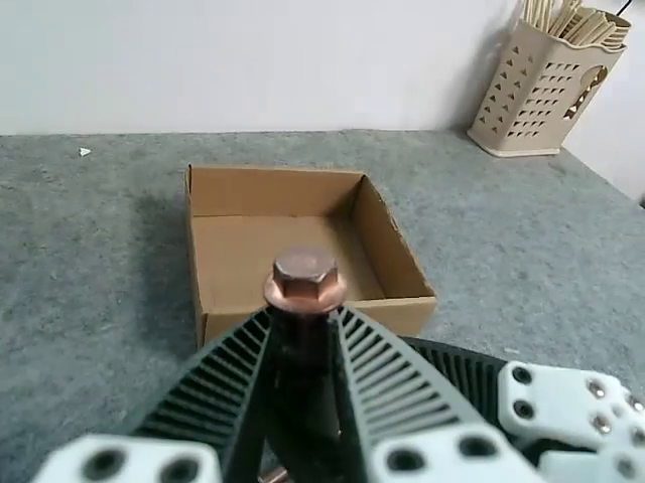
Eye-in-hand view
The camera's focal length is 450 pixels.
the spot at pixel (288, 351) z-depth ... 11.5 centimeters
farther object (the spot at pixel (173, 94) | the spot at pixel (592, 209)) ... the spot at pixel (592, 209)
camera-to-spot at pixel (529, 68) distance ... 54.8 centimeters
the spot at pixel (570, 115) z distance from camera ... 61.8 centimeters
front-most of the spot at pixel (62, 112), the spot at pixel (633, 233) ... the spot at pixel (62, 112)
